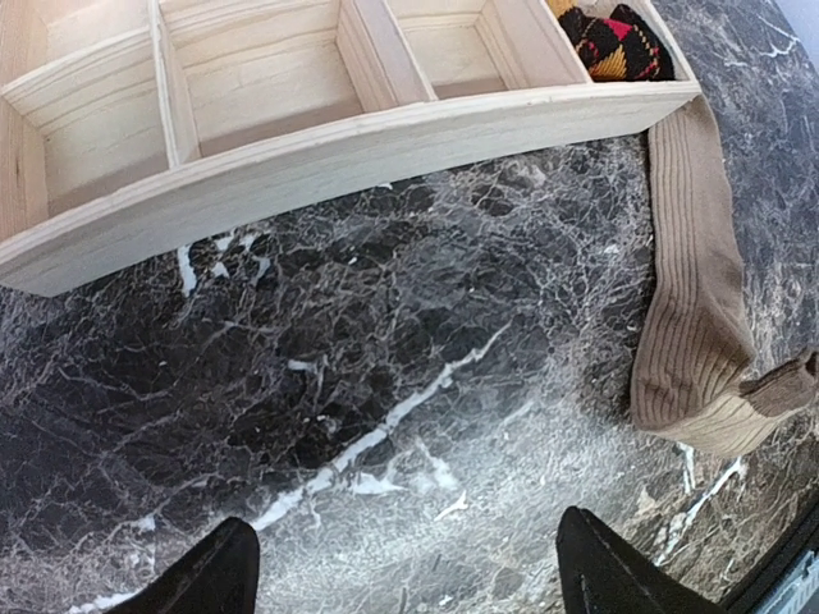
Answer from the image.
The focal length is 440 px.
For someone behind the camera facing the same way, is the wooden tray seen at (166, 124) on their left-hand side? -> yes
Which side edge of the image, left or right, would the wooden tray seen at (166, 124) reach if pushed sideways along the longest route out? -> right
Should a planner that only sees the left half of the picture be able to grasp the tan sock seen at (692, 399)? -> no
